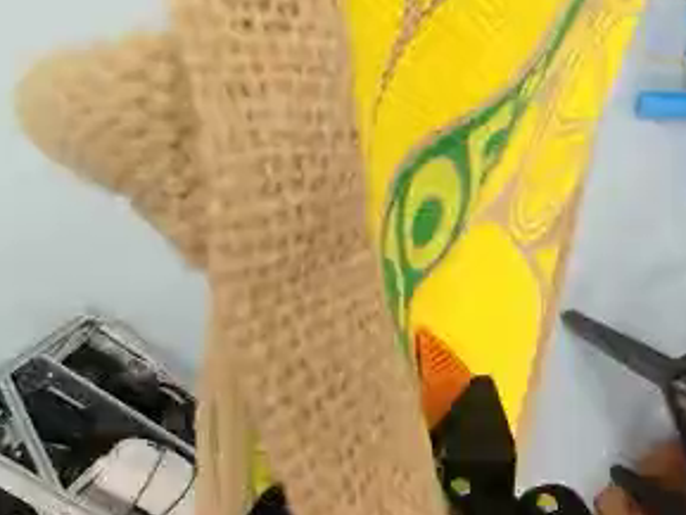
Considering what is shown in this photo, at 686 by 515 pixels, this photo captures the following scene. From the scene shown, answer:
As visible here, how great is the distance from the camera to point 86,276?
1.128m

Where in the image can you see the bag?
[312,240]

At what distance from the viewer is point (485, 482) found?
0.437 feet

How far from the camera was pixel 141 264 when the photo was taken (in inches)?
44.62

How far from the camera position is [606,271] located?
120.4cm

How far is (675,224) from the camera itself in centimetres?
120.4

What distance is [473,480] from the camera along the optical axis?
0.133 m

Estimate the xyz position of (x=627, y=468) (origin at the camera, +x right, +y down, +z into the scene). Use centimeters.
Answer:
(68.0, 50.9, 128.1)

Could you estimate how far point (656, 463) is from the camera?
1.242 m

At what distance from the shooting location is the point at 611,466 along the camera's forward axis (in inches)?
50.30
